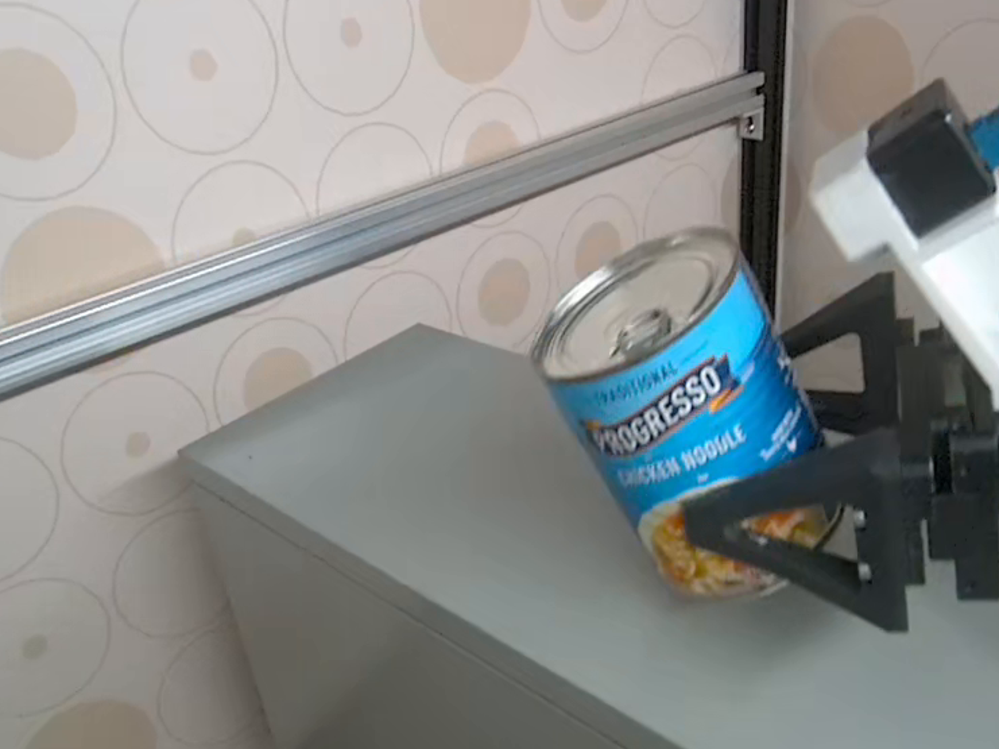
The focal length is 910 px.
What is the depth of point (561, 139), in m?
0.779
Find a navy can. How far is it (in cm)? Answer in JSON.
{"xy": [661, 356], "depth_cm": 31.4}
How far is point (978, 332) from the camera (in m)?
0.275
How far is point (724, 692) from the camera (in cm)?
35.1
